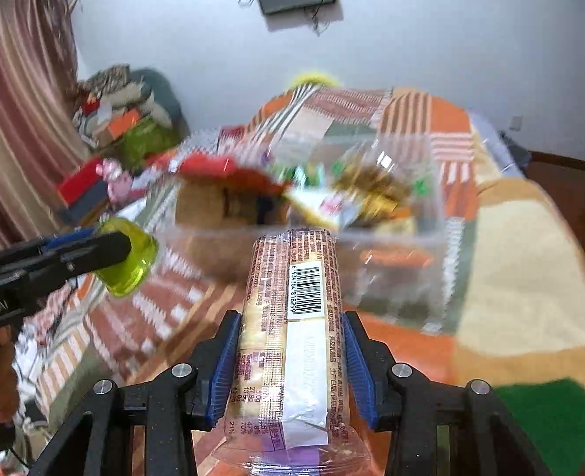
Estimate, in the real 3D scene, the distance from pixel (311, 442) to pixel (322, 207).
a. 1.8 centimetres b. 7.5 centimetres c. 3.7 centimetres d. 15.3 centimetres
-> d. 15.3 centimetres
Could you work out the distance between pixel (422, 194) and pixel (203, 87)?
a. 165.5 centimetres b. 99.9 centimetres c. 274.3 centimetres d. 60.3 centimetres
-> a. 165.5 centimetres
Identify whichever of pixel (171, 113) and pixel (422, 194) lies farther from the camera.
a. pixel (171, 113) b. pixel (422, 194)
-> a. pixel (171, 113)
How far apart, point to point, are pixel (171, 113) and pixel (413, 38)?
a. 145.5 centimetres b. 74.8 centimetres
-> a. 145.5 centimetres
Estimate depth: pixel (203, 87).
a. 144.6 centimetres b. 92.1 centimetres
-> a. 144.6 centimetres
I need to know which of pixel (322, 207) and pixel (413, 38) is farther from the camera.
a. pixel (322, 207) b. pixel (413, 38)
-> b. pixel (413, 38)
